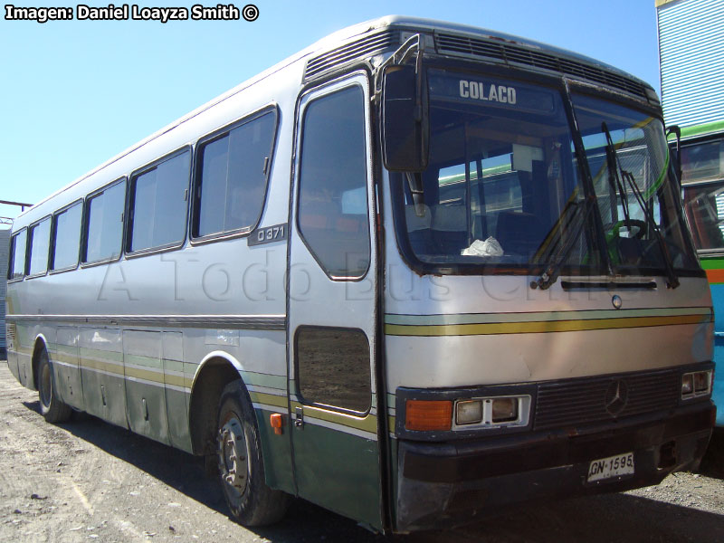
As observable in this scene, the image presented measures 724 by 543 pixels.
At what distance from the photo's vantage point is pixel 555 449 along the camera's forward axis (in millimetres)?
3803

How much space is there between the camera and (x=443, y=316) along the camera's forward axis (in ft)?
11.8

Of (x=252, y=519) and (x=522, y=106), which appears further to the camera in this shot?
(x=252, y=519)

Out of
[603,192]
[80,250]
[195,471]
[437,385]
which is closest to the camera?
[437,385]

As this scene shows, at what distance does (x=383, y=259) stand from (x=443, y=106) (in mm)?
898

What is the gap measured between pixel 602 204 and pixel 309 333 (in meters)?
1.89

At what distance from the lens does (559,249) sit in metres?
3.97

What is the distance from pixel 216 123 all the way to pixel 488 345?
3.26 metres

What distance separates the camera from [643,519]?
203 inches

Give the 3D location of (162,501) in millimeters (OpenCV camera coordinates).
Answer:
(-1669, 1926, 6109)

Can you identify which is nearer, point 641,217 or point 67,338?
point 641,217

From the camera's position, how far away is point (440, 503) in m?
3.60

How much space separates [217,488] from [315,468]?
2580 millimetres

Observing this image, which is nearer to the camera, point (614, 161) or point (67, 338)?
point (614, 161)

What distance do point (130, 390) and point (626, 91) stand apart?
205 inches

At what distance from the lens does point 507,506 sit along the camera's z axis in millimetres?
3756

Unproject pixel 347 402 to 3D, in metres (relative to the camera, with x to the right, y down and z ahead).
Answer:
(-0.08, 0.72, 4.04)

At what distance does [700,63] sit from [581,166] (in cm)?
1557

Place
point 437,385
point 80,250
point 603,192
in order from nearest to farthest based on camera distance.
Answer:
1. point 437,385
2. point 603,192
3. point 80,250

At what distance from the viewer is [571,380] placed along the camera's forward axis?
3.90 metres

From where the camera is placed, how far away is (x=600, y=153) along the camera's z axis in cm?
443

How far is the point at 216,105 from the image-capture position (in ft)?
19.8

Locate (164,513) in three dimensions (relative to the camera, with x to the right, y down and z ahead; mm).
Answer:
(-1557, 1907, 5754)
